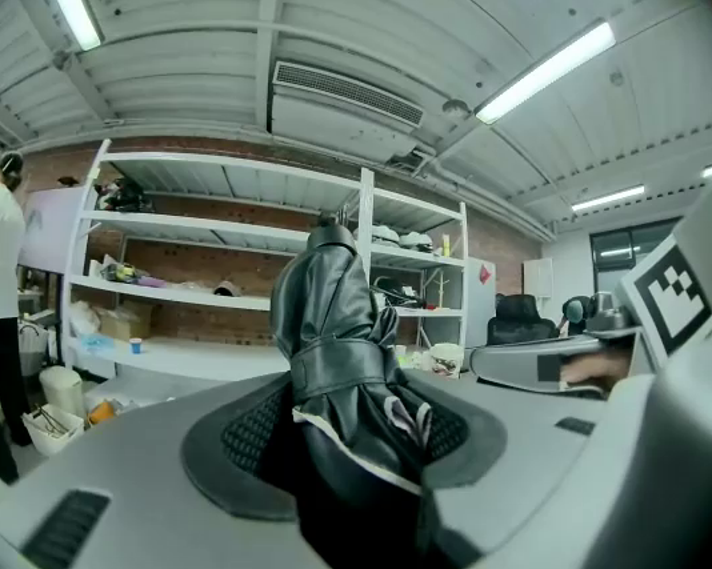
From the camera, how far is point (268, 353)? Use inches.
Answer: approx. 56.0 in
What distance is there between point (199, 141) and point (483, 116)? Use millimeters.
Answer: approx. 2517 mm
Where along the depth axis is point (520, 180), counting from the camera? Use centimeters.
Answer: approx. 230.1 cm
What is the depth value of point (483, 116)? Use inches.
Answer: approx. 43.2 in
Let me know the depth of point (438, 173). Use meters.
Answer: approx. 2.027 m
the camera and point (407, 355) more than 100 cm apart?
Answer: yes
